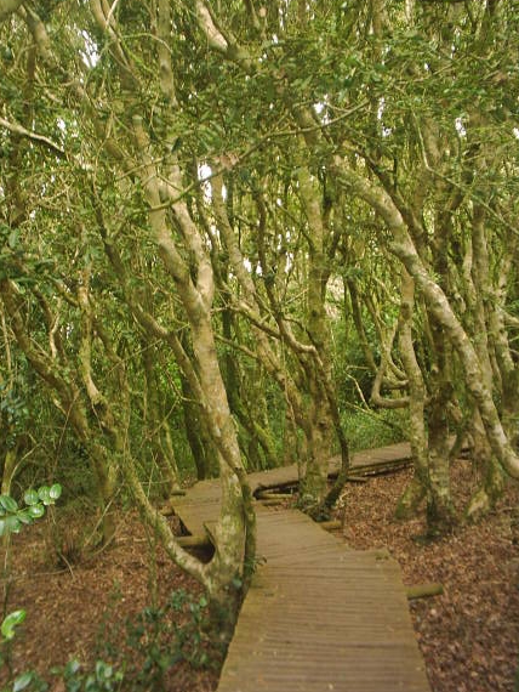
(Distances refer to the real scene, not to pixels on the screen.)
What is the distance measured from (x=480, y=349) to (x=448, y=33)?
319 cm

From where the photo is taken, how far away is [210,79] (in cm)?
511

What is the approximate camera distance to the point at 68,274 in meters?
4.58

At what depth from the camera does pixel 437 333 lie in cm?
577

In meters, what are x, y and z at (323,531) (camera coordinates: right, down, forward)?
(0.66, 1.92, 5.80)

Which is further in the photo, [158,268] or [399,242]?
[158,268]

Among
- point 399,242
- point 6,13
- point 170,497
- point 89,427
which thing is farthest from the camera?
point 170,497

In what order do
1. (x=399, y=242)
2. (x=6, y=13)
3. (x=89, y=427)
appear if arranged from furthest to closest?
(x=89, y=427) > (x=399, y=242) > (x=6, y=13)

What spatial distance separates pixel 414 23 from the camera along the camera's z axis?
5.61 meters

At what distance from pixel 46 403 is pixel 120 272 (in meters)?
3.77

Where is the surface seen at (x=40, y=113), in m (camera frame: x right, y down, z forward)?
(-1.90, -2.02, 4.70)

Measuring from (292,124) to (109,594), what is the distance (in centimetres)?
474

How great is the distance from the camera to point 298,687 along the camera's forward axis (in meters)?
3.15

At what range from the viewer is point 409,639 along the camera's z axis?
11.6 feet

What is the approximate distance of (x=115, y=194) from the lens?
184 inches

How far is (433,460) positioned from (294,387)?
1.91 metres

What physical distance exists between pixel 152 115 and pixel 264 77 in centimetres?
84

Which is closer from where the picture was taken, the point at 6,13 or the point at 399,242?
the point at 6,13

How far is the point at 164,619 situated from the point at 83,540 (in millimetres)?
1851

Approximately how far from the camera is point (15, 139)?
4.42 meters

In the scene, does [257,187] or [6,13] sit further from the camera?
[257,187]

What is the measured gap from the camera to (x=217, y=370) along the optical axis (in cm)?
425

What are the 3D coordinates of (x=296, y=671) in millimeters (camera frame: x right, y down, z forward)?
(216, 1909, 3293)
